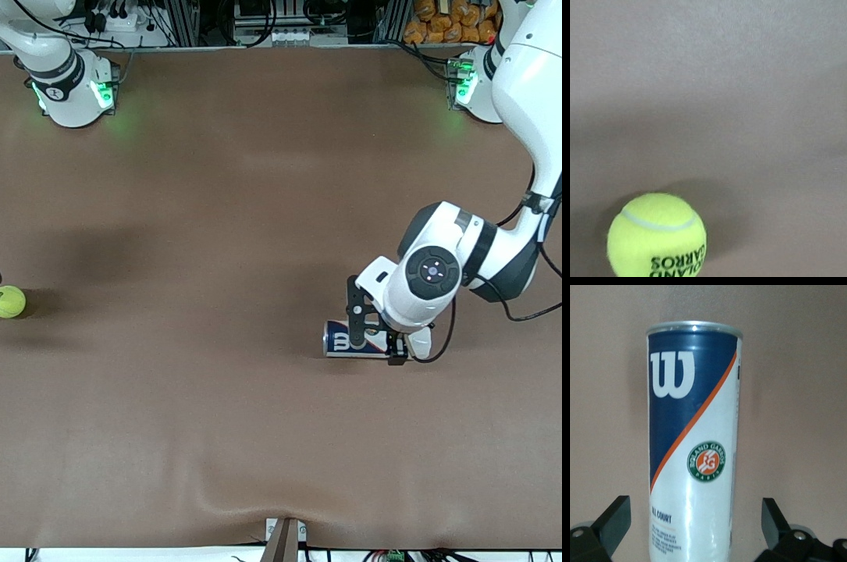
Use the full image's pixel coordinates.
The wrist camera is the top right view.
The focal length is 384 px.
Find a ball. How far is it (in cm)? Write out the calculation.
Location: (656, 243)
Edges: (607, 244), (707, 244)
Size in pixels = 707 - 607 = 100 px
Actual size ≈ 6.6 cm
Depth = focal length · actual size / size in pixels = 384 · 6.6 / 100 = 25.3 cm
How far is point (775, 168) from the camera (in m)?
0.285
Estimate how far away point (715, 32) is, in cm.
26.1
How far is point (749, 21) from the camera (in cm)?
26.0
